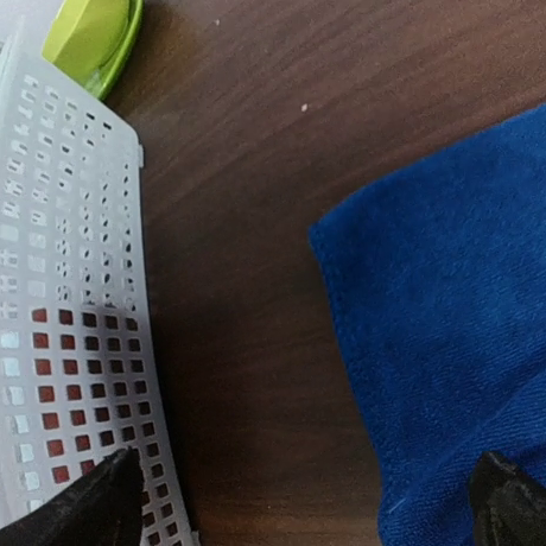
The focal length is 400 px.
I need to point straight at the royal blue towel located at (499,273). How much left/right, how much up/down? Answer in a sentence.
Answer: That's 0.06 meters to the right and 0.04 meters up.
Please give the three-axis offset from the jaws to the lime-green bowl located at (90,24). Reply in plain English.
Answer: 0.17 meters to the left, 0.16 meters up and 0.23 meters forward from the fingertips.
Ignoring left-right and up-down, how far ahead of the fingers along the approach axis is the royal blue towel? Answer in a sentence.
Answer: That'd be 0.04 meters.
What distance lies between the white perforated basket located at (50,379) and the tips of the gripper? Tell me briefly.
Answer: 0.11 meters, roughly.
